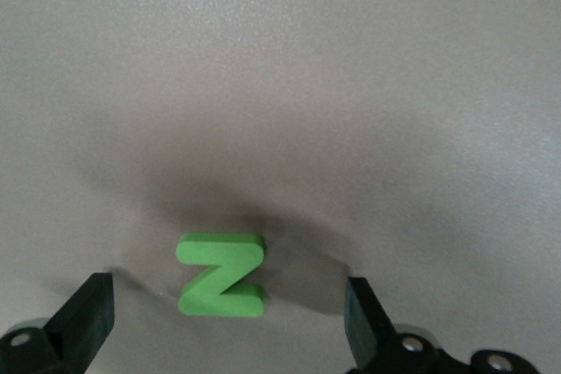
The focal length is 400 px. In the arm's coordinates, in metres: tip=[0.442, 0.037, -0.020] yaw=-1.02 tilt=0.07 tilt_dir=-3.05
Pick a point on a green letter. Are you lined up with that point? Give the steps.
Green letter: at (216, 294)
Going straight down, the gripper lands at: (229, 295)
Gap right in the image ~ -0.003 m
Gap up in the image ~ 0.011 m
Image right, in the arm's axes = (cos(yaw), sin(yaw)) = (cos(-1.02), sin(-1.02)) = (0.523, -0.852)
Image up, in the arm's axes = (-sin(yaw), cos(yaw)) = (0.852, 0.523)
Move = gap right * image right + gap up * image up = -0.003 * (0.523, -0.852) + 0.011 * (0.852, 0.523) = (0.008, 0.008) m
New position = tip + move = (0.442, 0.037) + (0.008, 0.008) = (0.450, 0.045) m
Distance to move = sqrt(0.008**2 + 0.008**2) = 0.011 m
Lined up (within 0.02 m)? 0.011 < 0.02, so yes
